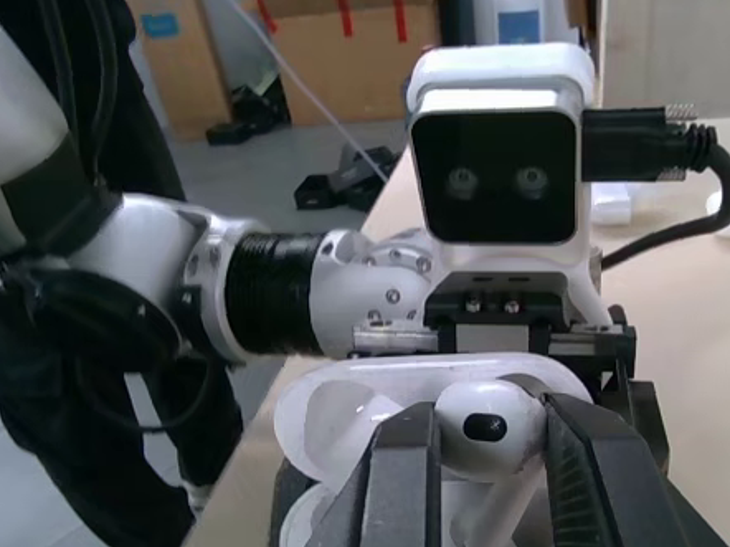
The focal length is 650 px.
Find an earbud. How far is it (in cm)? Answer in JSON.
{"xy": [492, 423], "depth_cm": 9.9}
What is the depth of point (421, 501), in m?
0.070
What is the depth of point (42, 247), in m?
0.253
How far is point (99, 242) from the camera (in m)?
0.262
